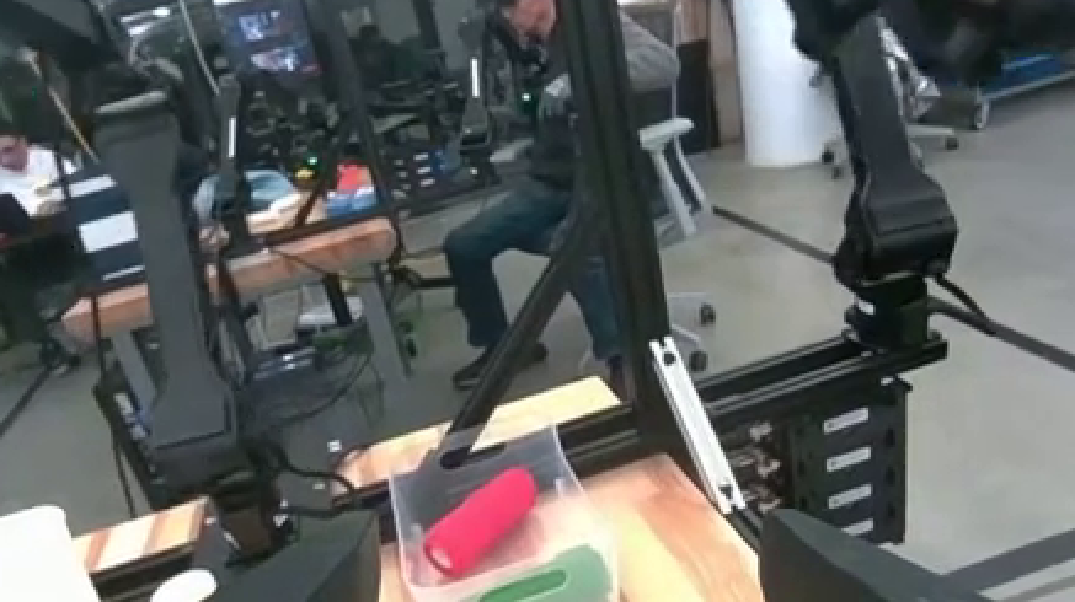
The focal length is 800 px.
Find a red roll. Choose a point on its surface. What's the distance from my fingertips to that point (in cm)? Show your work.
Where the fingertips would meet: pixel (583, 547), depth ≈ 11.0 cm
Red roll: pixel (473, 527), depth ≈ 62.0 cm
Forward = object depth − fingertip depth = 62.0 − 11.0 = 51.0 cm
Right of the fingertips ≈ -3.8 cm
Down from the fingertips ≈ 7.3 cm
Straight-line distance = √(forward² + right² + down²) = √(51.0² + (-3.8)² + 7.3²) = 51.7 cm
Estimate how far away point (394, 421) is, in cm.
255.0
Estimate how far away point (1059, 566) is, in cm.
160.4
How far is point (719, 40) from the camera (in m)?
4.536
